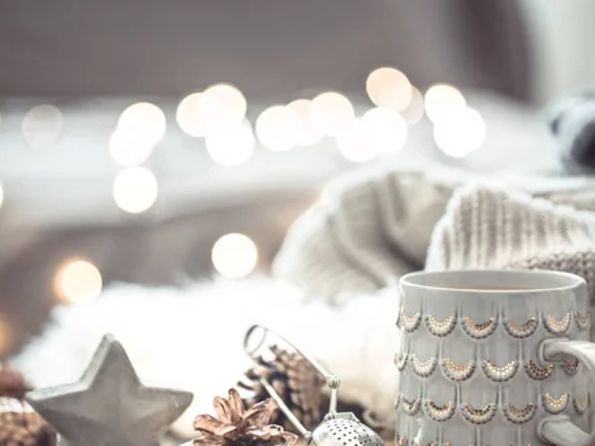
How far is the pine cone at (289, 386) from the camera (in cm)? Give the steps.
Edges: (257, 358), (324, 415)
True span ≈ 4.7 cm
Span in pixels = √((324 − 257)² + (415 − 358)²) = 88 px
Focal length ≈ 1930 px
Distance from the camera = focal length × true span ÷ span in pixels = 1930 × 4.7 ÷ 88 = 103.1 cm
